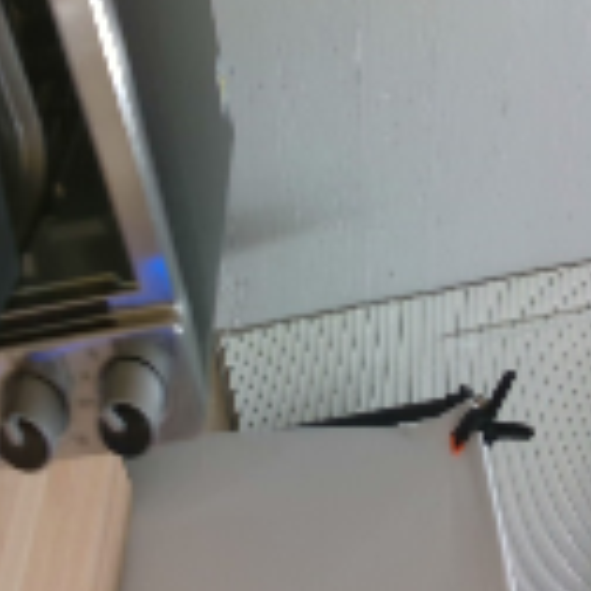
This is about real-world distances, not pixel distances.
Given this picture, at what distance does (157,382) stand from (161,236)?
2.59 inches

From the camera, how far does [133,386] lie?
320 mm

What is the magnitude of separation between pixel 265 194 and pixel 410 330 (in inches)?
16.81

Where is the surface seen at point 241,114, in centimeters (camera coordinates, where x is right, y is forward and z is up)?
(-11.2, 120.1, 28.0)

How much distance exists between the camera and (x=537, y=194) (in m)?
1.313

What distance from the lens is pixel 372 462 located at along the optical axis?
809 millimetres

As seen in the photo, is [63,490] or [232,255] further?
[232,255]

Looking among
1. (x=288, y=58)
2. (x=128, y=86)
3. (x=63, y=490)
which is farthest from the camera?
(x=288, y=58)

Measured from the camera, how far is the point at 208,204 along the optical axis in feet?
1.361

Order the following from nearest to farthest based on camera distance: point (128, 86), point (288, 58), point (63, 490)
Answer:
1. point (128, 86)
2. point (63, 490)
3. point (288, 58)

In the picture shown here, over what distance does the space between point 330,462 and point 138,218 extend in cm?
57.2

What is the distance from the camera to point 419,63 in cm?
118.4

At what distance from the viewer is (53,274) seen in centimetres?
33.8

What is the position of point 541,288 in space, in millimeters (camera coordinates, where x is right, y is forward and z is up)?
(583, 1382, 13)

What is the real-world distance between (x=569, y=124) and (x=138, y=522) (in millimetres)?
1058

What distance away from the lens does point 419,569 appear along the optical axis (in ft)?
2.310

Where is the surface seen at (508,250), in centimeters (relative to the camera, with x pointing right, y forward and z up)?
(50.1, 136.6, 7.8)

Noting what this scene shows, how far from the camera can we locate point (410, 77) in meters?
1.193

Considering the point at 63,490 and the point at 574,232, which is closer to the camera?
the point at 63,490

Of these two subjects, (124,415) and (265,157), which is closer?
(124,415)

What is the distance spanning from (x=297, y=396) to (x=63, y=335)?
1.064 meters

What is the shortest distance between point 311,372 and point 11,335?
3.538 ft

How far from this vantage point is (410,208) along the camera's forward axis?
1.310m
